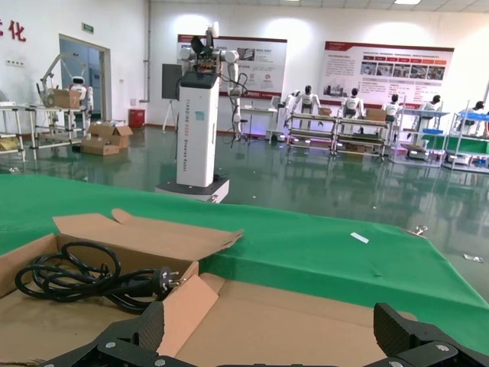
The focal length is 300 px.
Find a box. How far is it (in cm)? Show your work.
Pixel: (374, 115)
Edges: (367, 114), (385, 116)
Size in the image = sqrt((385 - 367)^2 + (116 - 114)^2) = 18 px
Physical size ≈ 33.8 cm
Distance = focal length * physical size / size in the image = 300 * 33.8 / 18 = 563.3 cm
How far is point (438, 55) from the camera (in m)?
5.731
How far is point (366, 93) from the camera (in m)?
6.137
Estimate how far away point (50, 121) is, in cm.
482.4
